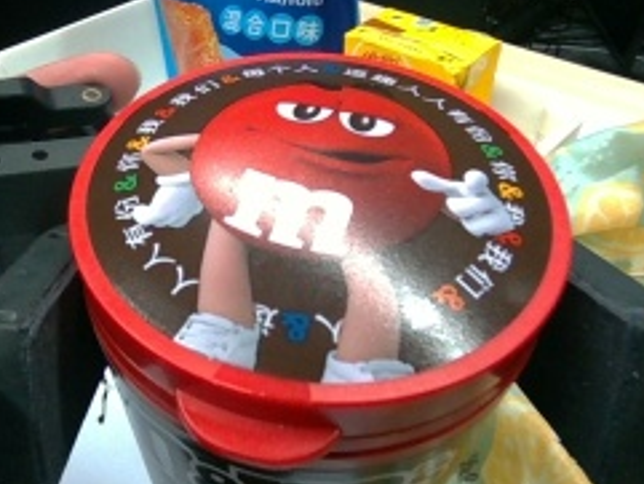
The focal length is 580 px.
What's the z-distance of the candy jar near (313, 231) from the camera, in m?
About 0.073 m
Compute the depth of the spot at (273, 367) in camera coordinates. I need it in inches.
About 2.4 in
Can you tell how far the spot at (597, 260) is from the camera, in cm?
About 9.0 cm
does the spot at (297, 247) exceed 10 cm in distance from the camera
No
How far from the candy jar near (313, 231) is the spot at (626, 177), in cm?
About 17.5 cm
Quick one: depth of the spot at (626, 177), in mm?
About 211 mm
